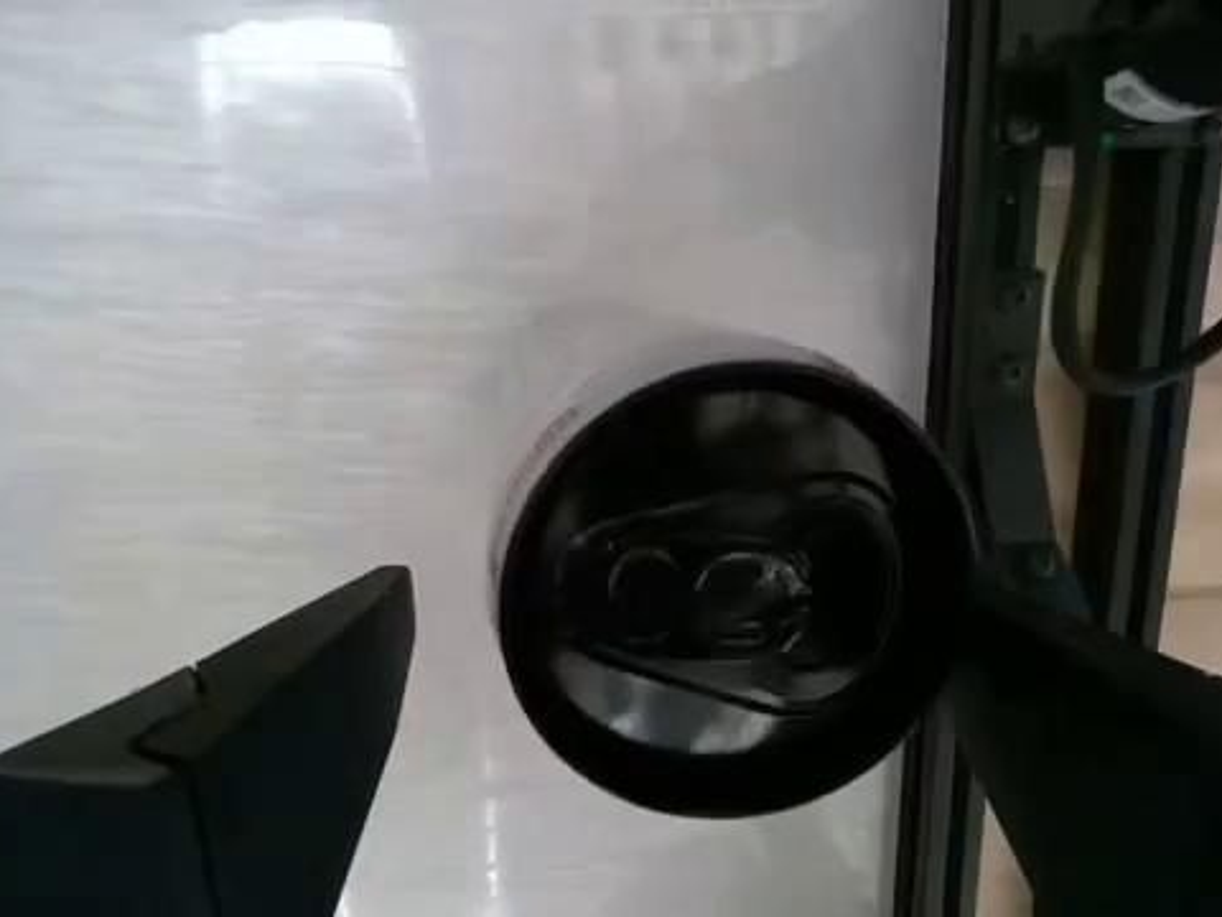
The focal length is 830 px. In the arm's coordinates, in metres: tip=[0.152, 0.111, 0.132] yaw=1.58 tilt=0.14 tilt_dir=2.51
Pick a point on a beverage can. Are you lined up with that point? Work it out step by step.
Beverage can: pixel (721, 592)
Spot straight below the gripper: (679, 601)
Error right in the image ≈ 0.003 m
Error up in the image ≈ 0.007 m
Image right, in the arm's axes = (cos(yaw), sin(yaw)) = (cos(1.58), sin(1.58)) = (-0.009, 1.000)
Image up, in the arm's axes = (-sin(yaw), cos(yaw)) = (-1.000, -0.009)
Move = error right × image right + error up × image up = 0.003 × (-0.009, 1.000) + 0.007 × (-1.000, -0.009) = (-0.007, 0.003) m
Goal = tip + move = (0.152, 0.111) + (-0.007, 0.003) = (0.145, 0.114) m
Length of the move = √((-0.007)² + 0.003²) = 0.008 m
Lined up (within 0.02 m)? 0.008 < 0.02, so yes
